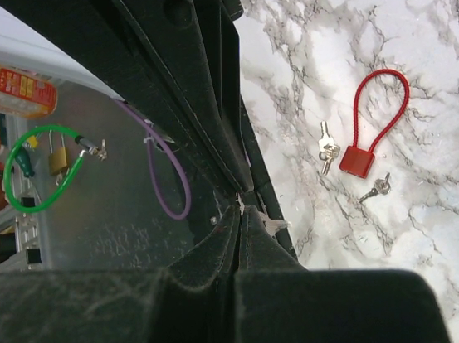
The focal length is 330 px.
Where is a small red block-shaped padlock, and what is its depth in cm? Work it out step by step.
Pixel: (357, 161)
Endpoints: (343, 156), (370, 166)
Span in pixels = sqrt((370 - 343)**2 + (166 - 156)**2) = 29 px
Real span ~ 3.4 cm
Distance = focal length * real span / span in pixels = 330 * 3.4 / 29 = 38.7 cm
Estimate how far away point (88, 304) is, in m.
0.032
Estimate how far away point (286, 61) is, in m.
0.475
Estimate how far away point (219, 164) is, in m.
0.134
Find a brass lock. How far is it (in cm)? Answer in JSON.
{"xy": [60, 157], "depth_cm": 66.5}
